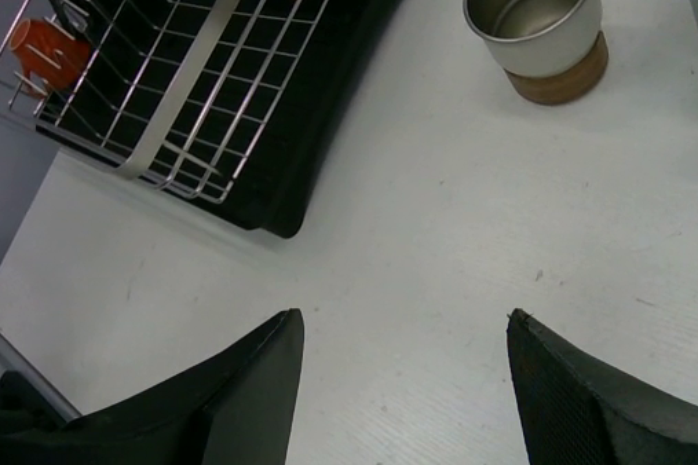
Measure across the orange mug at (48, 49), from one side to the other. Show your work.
True size ≈ 5.3 cm
Edge pixels: (36, 74), (59, 29)
Size in the image = √((59 − 36)² + (74 − 29)²) = 51 px
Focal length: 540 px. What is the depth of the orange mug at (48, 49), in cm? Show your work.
Depth = focal length × true size ÷ size in the image = 540 × 5.3 ÷ 51 = 56.1 cm
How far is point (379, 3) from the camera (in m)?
0.429
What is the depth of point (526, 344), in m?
0.123
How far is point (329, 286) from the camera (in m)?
0.410
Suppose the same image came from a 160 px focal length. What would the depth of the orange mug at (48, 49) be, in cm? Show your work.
Depth = focal length × true size ÷ size in the image = 160 × 5.3 ÷ 51 = 16.6 cm
